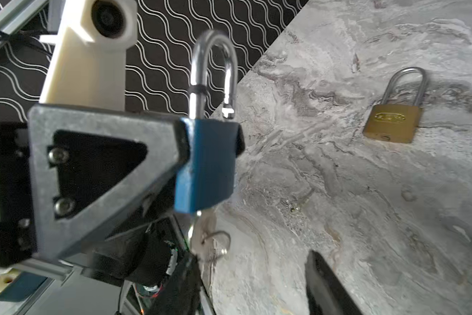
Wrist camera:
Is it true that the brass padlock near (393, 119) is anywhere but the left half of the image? yes
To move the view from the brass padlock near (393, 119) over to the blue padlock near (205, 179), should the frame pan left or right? left
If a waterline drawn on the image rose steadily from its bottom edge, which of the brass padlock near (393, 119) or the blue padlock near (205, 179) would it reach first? the blue padlock
